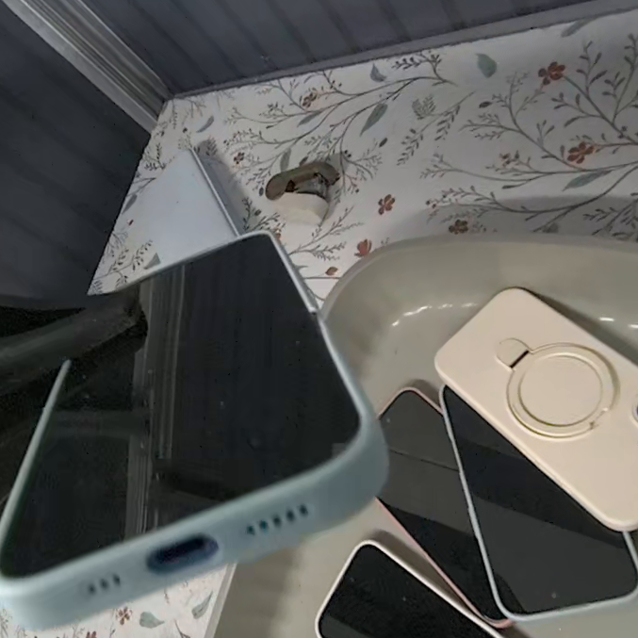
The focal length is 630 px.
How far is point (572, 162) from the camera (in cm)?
44.4
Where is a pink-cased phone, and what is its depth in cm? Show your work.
Position in the image: (584, 411)
Endpoints: (529, 458), (621, 354)
Size in pixels = √((621 - 529)² + (458 - 354)²) = 139 px
Real size ≈ 7.6 cm
Depth = focal length × real size / size in pixels = 630 × 7.6 / 139 = 34.4 cm
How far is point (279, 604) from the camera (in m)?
0.463
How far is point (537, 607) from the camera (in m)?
0.343
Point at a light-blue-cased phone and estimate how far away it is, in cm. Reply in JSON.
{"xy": [269, 463], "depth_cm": 10.6}
